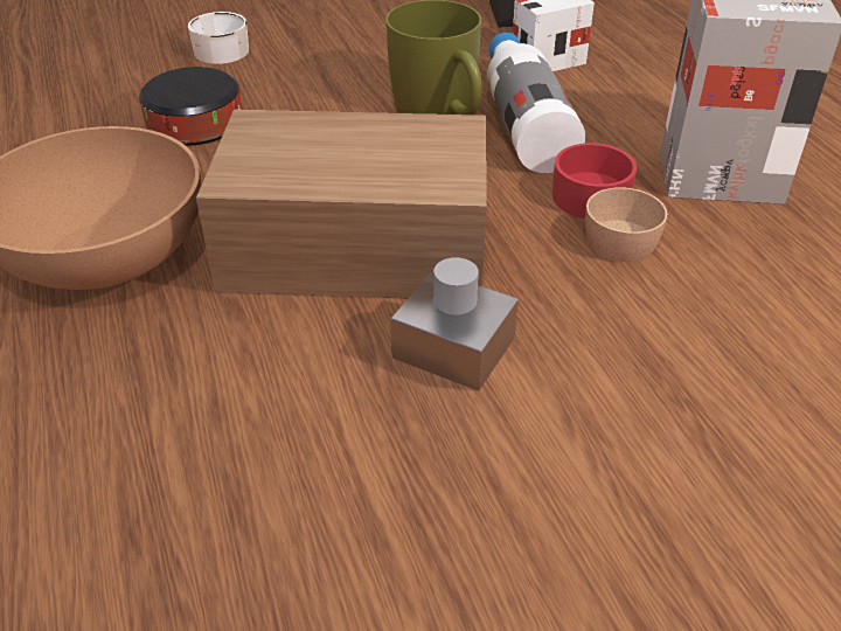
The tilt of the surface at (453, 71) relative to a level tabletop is 87°.
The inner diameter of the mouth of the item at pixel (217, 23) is 5.3 cm.
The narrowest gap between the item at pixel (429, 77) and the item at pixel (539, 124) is 1.1 cm.
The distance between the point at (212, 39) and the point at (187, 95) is 13.2 cm.
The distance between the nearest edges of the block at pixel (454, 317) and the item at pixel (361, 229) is 0.9 cm.
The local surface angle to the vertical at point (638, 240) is 3°.
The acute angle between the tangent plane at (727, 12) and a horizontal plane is 2°.
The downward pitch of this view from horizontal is 42°.
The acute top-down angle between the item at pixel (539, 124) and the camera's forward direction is 8°.
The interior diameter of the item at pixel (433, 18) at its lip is 7.8 cm.
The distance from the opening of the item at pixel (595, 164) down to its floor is 2.5 cm.
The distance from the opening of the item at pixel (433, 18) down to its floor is 7.8 cm.
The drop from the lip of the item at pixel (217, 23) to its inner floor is 2.6 cm.
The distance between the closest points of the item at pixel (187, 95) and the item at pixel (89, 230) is 7.5 cm.
